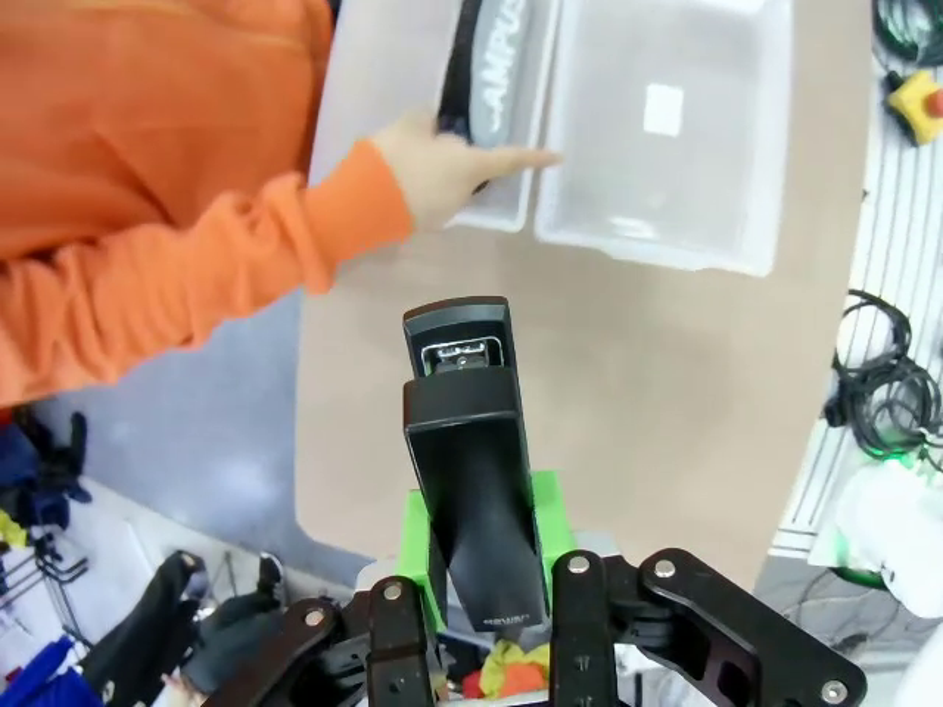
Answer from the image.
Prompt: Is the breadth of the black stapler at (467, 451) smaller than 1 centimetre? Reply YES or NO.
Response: NO

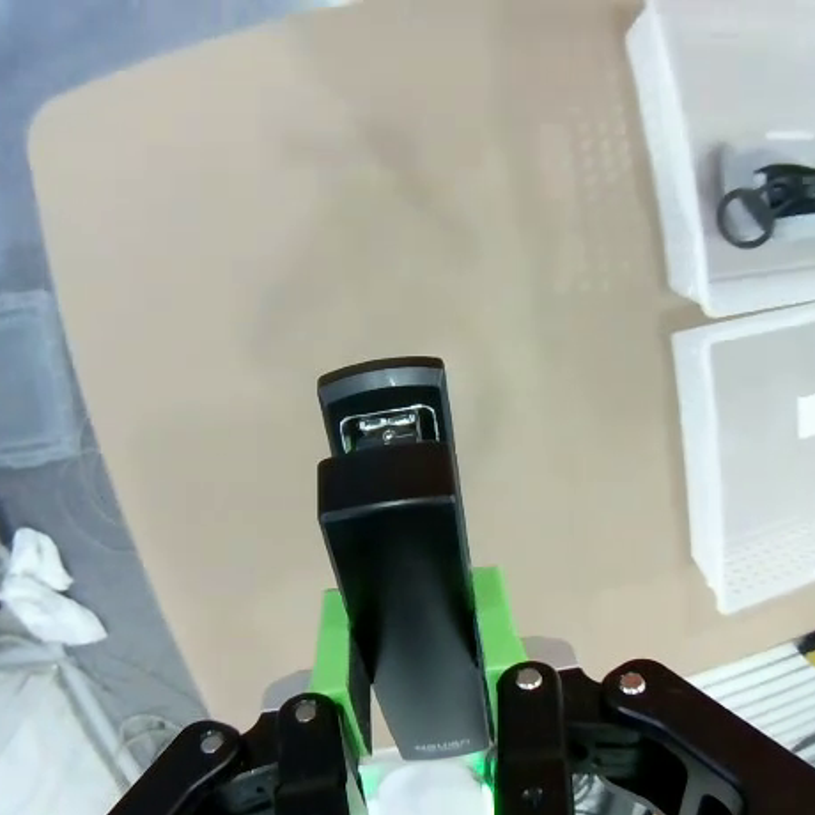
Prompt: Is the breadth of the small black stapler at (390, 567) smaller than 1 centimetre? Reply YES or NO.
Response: NO

